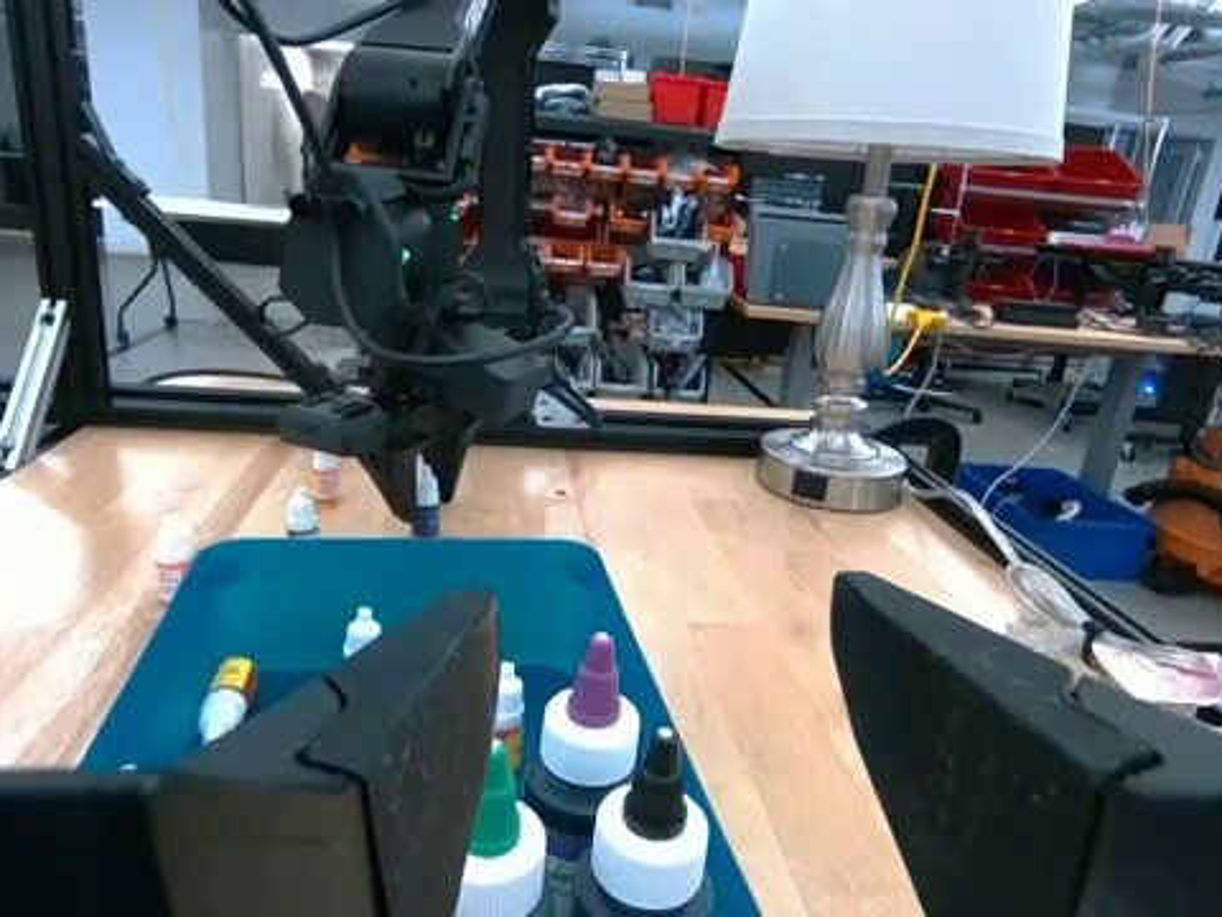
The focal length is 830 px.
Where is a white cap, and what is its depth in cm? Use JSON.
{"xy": [650, 869], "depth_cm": 18.9}
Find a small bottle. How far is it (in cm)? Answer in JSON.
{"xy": [225, 704], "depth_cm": 34.9}
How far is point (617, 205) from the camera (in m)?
2.252
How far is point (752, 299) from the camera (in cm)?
225.5
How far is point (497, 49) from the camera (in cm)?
63.5
